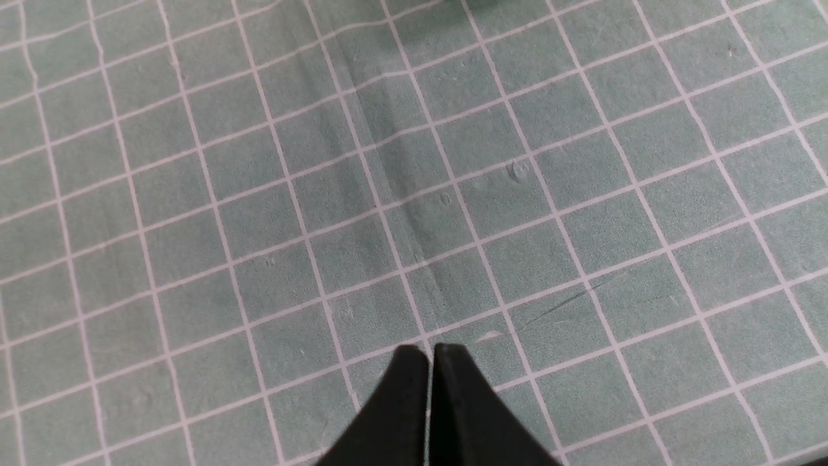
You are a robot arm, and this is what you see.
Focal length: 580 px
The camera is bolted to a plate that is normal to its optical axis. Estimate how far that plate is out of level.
16°
